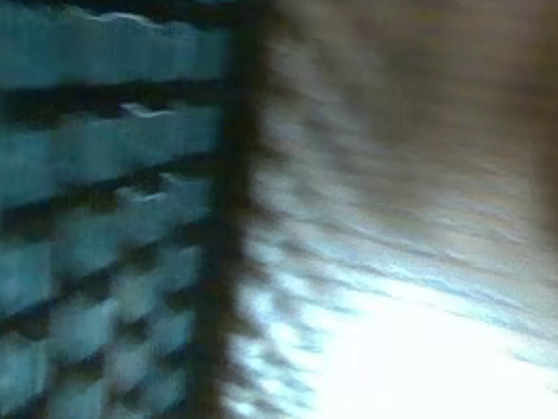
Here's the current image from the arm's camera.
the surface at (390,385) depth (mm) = 138
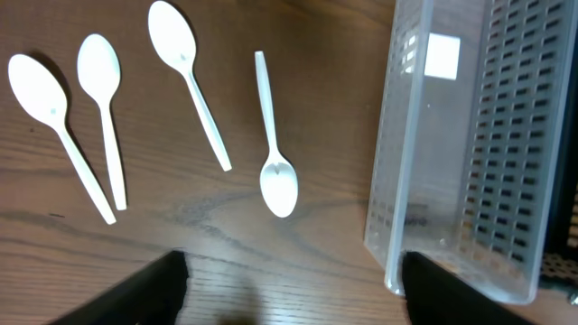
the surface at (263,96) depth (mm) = 297
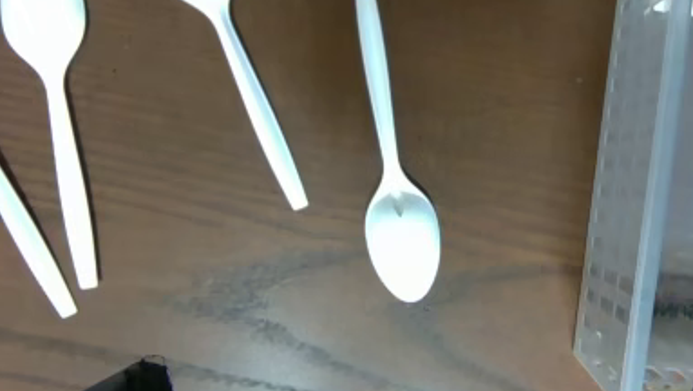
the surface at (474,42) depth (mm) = 298
